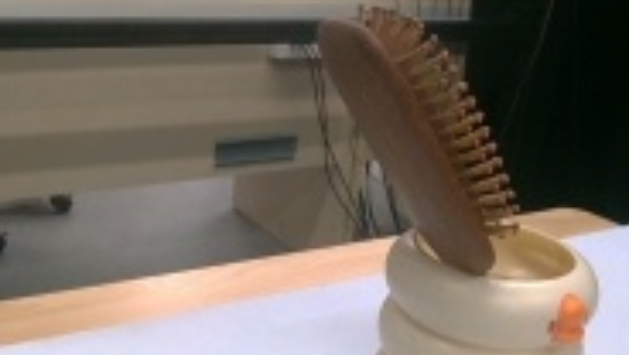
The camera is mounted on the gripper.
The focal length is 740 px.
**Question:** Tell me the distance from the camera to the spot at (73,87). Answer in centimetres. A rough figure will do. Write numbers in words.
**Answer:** one hundred forty-five centimetres

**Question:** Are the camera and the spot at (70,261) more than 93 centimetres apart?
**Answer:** yes

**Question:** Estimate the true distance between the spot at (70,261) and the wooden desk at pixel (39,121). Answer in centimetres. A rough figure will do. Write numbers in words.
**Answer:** fifty-nine centimetres

